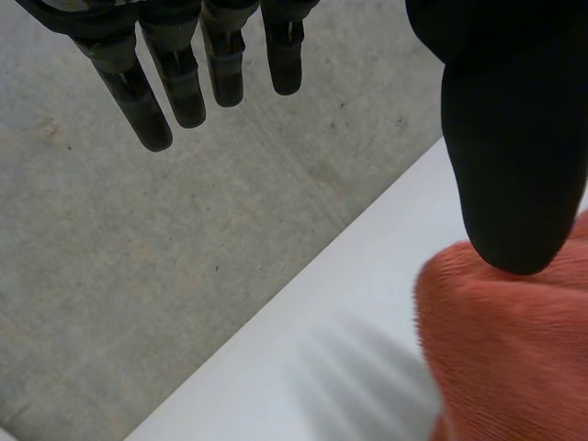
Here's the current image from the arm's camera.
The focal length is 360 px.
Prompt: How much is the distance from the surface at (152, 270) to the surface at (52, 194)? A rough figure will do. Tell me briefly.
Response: The distance of the surface at (152, 270) from the surface at (52, 194) is about 18cm.

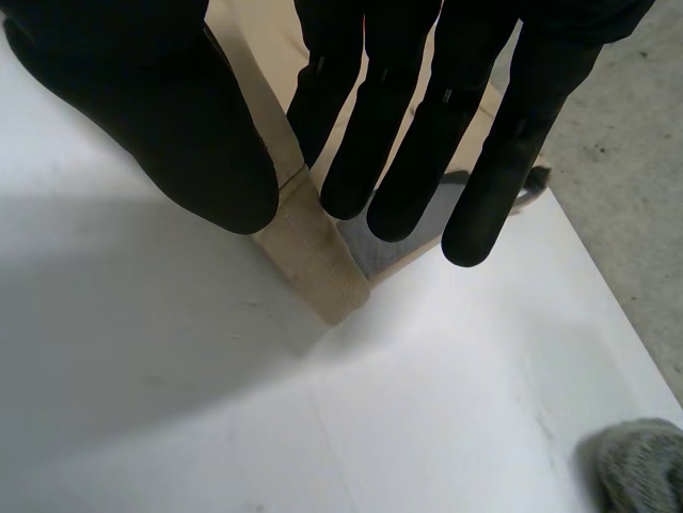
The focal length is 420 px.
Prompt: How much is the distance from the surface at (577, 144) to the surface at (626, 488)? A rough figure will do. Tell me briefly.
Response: The distance of the surface at (577, 144) from the surface at (626, 488) is about 47cm.

